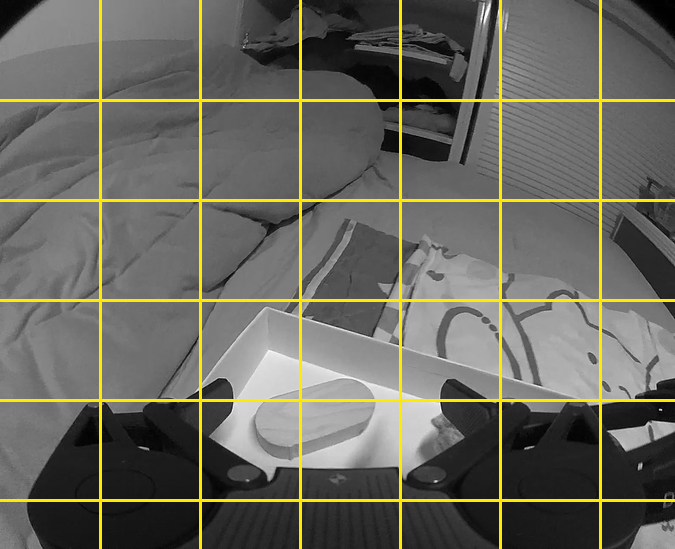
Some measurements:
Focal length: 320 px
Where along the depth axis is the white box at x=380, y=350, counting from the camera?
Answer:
25 cm
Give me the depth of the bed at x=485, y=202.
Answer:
70 cm
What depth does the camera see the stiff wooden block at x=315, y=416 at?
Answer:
21 cm
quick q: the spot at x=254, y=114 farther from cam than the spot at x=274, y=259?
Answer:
Yes
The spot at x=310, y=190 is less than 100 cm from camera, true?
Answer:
Yes
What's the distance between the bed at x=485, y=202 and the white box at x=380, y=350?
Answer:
63 cm
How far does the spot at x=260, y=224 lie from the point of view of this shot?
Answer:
41 cm
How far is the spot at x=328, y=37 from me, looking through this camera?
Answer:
73 cm
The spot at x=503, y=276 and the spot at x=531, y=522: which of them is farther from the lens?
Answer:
The spot at x=503, y=276
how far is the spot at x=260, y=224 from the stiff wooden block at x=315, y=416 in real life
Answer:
29 cm
